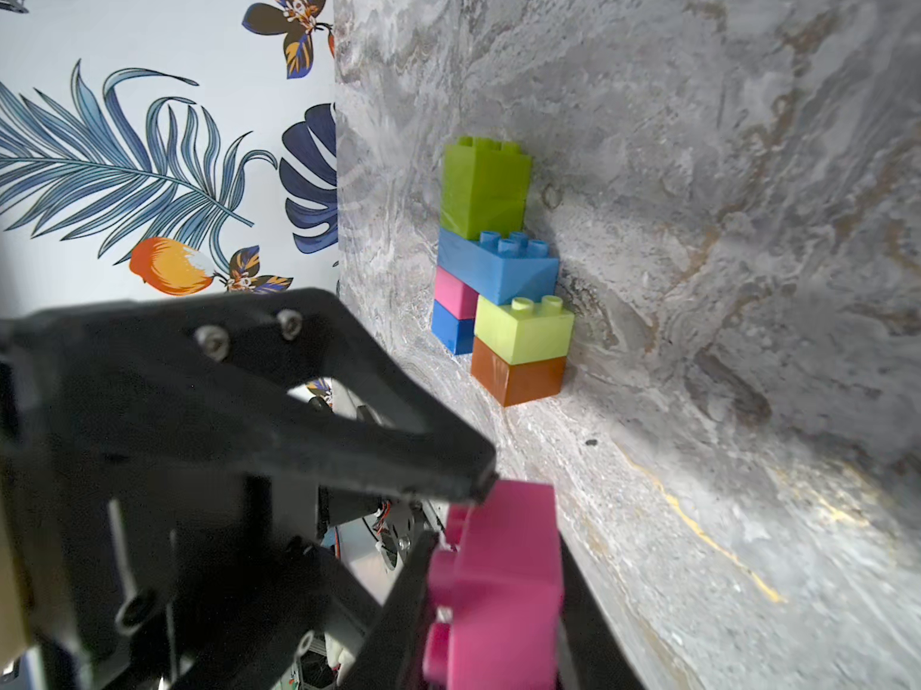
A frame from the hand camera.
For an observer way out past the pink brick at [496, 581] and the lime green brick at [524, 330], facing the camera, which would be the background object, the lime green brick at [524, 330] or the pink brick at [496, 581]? The pink brick.
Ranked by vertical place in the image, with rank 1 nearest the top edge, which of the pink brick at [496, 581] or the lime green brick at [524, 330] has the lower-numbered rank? The lime green brick.
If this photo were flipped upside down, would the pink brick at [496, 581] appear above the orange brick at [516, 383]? Yes.
